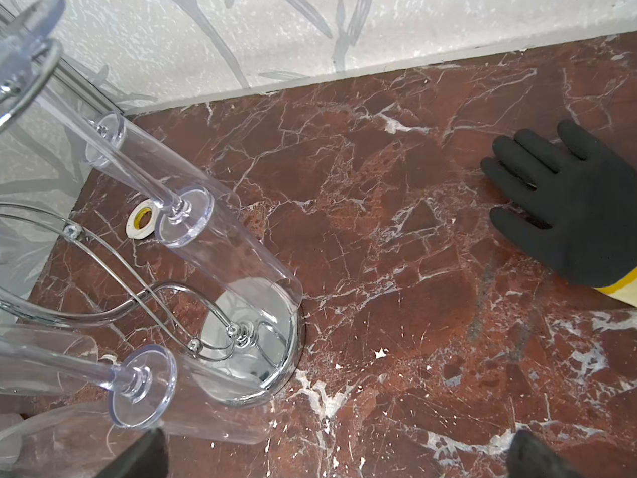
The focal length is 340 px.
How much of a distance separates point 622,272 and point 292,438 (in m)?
0.35

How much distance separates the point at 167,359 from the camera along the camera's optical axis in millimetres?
196

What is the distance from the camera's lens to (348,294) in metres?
0.41

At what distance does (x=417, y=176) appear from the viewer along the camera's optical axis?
43.2 cm

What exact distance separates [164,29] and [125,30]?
83mm

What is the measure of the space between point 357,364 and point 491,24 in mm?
467

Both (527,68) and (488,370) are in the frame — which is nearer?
(488,370)

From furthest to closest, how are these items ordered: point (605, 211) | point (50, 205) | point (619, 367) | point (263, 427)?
point (50, 205) > point (263, 427) > point (605, 211) > point (619, 367)

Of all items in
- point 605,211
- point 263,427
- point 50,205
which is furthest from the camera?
point 50,205

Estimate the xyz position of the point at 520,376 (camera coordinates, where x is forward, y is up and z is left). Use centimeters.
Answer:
(30.3, -11.9, -18.8)

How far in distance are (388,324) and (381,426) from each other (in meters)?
0.10

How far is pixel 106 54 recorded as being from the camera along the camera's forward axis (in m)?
0.71

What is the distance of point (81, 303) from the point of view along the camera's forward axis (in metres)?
0.60

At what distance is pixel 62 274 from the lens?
2.175 ft

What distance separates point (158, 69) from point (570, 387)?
0.82 m

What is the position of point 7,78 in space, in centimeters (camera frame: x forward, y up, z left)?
(13.6, 5.7, 11.7)

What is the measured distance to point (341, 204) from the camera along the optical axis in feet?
1.52

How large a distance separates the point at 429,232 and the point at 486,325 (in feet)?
0.38

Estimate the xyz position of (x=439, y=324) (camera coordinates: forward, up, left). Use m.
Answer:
(0.350, -0.085, -0.128)

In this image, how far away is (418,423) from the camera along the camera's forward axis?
1.054 ft

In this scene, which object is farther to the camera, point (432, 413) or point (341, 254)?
point (341, 254)

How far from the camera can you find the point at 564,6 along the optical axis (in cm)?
43.1
